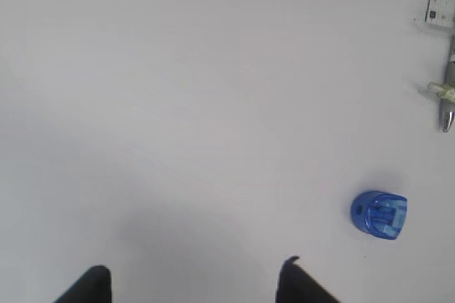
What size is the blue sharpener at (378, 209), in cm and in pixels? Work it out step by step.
True size ≈ 3.6 cm
Endpoints: (372, 235), (383, 190)
Size in the image = √((383 - 372)² + (235 - 190)²) = 46 px
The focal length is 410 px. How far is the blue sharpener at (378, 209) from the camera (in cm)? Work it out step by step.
Depth = focal length · true size / size in the image = 410 · 3.6 / 46 = 32.1 cm
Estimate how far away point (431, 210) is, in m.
0.347
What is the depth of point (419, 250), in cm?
35.0
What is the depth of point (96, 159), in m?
0.289
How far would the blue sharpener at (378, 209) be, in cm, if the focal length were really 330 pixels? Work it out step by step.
Depth = focal length · true size / size in the image = 330 · 3.6 / 46 = 25.8 cm
